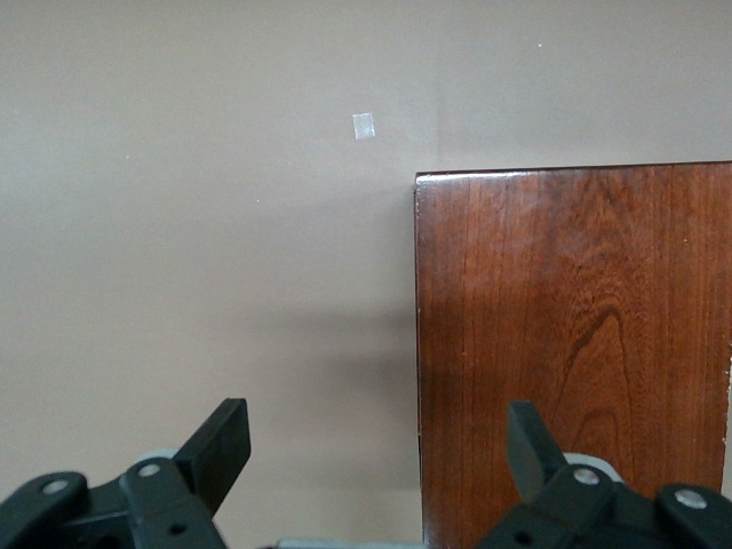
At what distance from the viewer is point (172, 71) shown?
553mm

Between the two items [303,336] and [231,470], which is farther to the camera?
[303,336]

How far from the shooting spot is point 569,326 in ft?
1.191

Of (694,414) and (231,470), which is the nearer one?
(231,470)

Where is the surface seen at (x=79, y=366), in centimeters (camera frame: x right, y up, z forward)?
(-41.4, -12.4, 62.7)

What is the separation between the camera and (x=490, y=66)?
52.9 cm

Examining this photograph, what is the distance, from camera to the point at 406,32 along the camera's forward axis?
0.528m

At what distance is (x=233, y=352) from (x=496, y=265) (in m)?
0.397

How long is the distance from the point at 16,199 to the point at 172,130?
241 mm

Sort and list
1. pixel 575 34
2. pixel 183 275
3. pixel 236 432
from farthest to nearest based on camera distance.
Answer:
1. pixel 183 275
2. pixel 575 34
3. pixel 236 432

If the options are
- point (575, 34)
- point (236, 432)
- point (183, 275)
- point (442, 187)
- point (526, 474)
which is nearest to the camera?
point (526, 474)

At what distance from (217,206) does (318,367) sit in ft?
0.825

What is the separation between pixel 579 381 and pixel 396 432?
30.4cm

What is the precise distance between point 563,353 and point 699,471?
0.159m

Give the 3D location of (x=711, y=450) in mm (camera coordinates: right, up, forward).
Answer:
(290, -144, 372)

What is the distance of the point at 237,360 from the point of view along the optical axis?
1.996 ft

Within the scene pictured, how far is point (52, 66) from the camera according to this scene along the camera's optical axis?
0.563 meters

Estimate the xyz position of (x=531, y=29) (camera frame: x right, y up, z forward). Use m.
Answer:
(0.191, 0.296, 0.519)

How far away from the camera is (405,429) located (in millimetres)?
608

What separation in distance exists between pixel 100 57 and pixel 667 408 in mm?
733

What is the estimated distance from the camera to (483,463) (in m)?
0.387

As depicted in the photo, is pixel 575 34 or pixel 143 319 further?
pixel 143 319

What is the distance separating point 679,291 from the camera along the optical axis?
0.353 m
